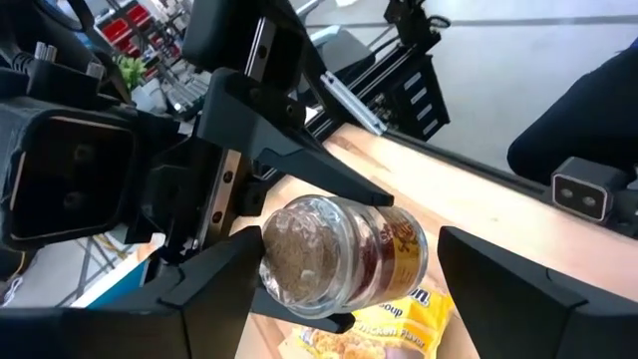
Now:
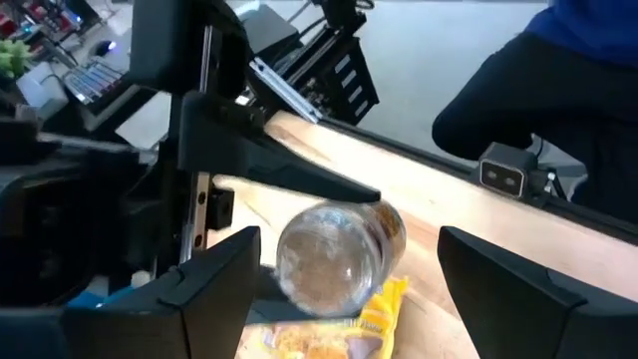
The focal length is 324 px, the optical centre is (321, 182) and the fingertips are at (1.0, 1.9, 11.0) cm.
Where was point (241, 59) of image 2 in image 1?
[296, 55]
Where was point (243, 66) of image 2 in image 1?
[297, 63]
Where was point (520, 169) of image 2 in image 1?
[603, 186]
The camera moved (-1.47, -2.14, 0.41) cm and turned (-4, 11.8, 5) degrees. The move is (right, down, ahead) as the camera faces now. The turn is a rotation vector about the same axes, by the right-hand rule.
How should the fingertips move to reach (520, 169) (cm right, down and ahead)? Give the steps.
Match in image 1: (603, 186)
Lens distortion: small
Corrected for the turn = (603, 186) rotated by (4, -11.8, -5) degrees = (502, 146)
Parallax in y = 146 - 169 = -23 px
Pixels from centre = 146 - 182 = -36 px
Depth = (focal length * move down - pixels from centre * move ahead) / parallax = (324 * (-2.14) - (-36) * 0.41) / (-23) = (-693.36 - (-14.76)) / (-23) = -678.6 / (-23) = 29.5 cm
Right of the camera: about 18.3 cm
Down from the camera: about -1.3 cm
From the fingertips = (right, down, depth) - fingertips = (18.3, -1.3, 29.5) - (1.0, 1.9, 11.0) = (17.3, -3.2, 18.5) cm
Between the fingers? no
